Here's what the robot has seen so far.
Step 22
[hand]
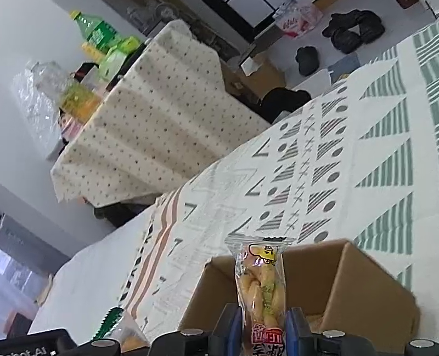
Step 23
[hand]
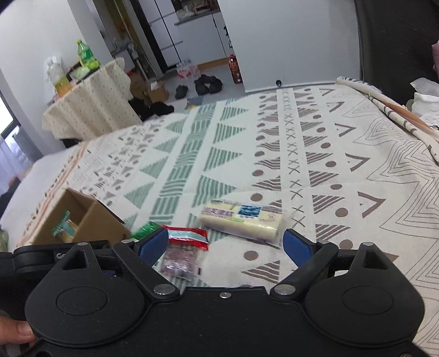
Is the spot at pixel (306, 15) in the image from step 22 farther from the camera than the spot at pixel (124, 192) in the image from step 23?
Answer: Yes
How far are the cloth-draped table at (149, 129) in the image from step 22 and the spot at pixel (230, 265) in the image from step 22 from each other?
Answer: 0.7 m
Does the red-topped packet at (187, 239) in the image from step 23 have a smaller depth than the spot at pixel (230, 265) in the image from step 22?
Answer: Yes
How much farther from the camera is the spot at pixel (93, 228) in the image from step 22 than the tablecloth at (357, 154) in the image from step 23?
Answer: 1.5 m
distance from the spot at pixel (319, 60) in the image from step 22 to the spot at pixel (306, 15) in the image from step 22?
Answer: 0.6 m
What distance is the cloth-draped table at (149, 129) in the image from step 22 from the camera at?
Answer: 1.0 m
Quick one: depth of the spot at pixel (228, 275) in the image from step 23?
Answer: 0.2 m
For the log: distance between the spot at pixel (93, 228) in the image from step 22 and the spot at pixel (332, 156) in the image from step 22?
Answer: 1.5 m
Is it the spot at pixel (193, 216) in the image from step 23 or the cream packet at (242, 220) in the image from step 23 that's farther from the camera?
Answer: The spot at pixel (193, 216) in the image from step 23
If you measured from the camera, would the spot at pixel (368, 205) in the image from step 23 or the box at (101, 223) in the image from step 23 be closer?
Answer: The spot at pixel (368, 205) in the image from step 23
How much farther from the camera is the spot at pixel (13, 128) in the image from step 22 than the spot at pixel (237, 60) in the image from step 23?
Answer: 0.5 m
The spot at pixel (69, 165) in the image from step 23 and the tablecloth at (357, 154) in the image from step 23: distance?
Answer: 0.9 m
